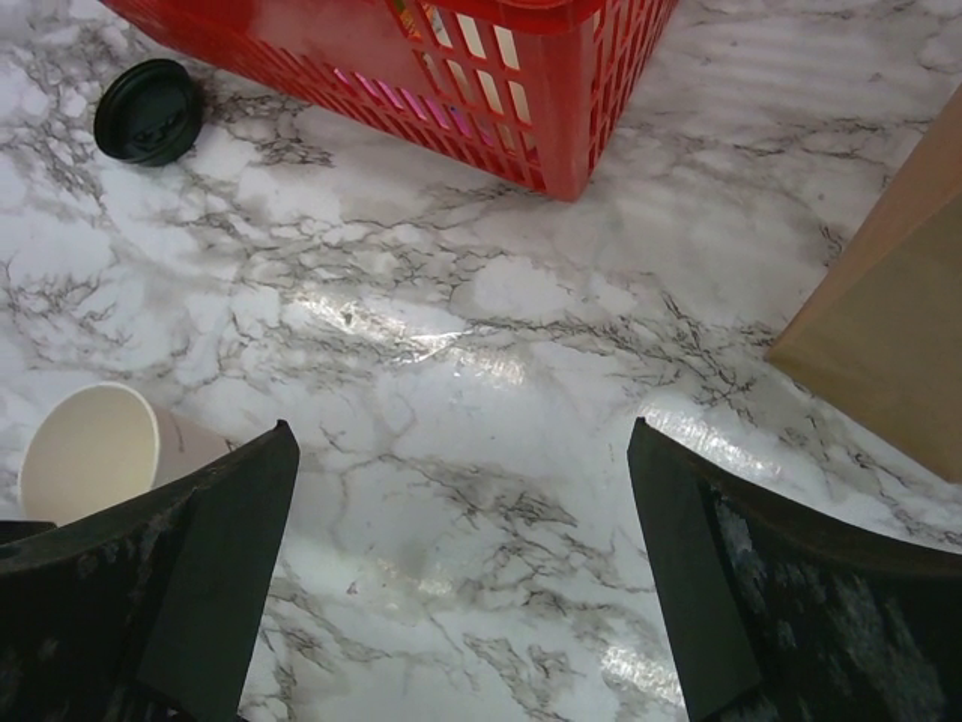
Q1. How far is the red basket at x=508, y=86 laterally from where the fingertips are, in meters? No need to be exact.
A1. I'd say 0.02 meters to the right.

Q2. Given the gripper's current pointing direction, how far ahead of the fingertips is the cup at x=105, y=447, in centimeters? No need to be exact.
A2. About 10 centimeters, forward only.

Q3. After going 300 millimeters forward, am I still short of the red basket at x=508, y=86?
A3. Nope

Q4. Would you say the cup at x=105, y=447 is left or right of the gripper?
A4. Hmm, left.

